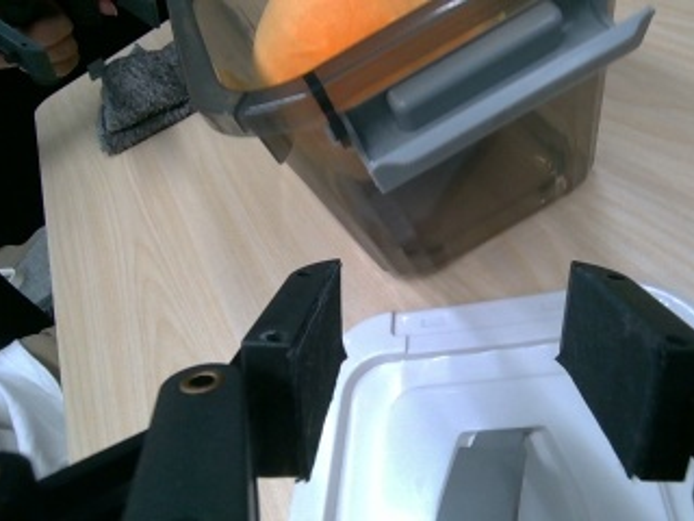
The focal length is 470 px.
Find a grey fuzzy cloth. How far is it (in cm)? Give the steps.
Pixel: (144, 90)
Endpoints: (127, 57), (148, 135)
Apparent span = √((148 - 127)² + (135 - 57)²) = 81 px
True span ≈ 6.8 cm
Depth = focal length × true span / apparent span = 470 × 6.8 / 81 = 39.5 cm
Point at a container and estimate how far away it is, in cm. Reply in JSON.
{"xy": [432, 126], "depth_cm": 14.0}
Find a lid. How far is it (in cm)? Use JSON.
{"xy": [456, 402], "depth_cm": 19.6}
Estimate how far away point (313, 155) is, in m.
0.162
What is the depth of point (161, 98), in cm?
39.9
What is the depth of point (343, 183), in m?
0.175
